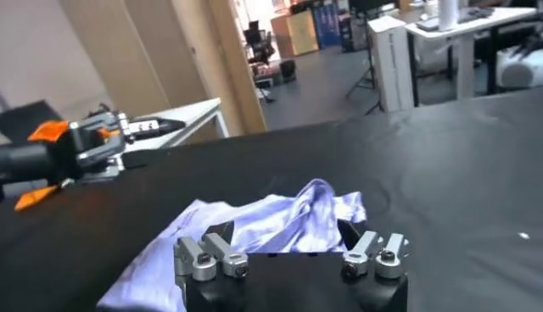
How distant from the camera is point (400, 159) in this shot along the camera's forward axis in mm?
446

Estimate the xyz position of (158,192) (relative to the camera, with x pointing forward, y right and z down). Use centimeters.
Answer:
(60.7, -25.1, 7.0)

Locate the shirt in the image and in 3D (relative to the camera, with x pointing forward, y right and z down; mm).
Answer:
(271, 225), at (354, -2, 81)

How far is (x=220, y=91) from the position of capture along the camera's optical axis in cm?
230.7

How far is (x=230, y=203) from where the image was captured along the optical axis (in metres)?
0.484

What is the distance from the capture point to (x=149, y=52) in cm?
221.8

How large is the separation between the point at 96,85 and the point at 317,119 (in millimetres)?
2929

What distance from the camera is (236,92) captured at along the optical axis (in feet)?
8.340

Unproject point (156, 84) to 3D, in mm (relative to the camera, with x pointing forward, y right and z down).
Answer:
(2368, -994, -650)

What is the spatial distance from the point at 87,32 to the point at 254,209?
259.1cm

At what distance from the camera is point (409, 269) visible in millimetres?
275

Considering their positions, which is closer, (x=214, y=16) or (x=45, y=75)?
(x=214, y=16)

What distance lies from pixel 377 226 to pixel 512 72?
270.6 cm

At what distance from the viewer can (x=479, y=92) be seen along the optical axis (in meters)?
2.338

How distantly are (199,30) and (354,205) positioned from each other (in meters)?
2.159

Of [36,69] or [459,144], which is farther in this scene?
[36,69]

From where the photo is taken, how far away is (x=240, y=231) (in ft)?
1.172

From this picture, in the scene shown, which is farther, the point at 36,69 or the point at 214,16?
the point at 36,69
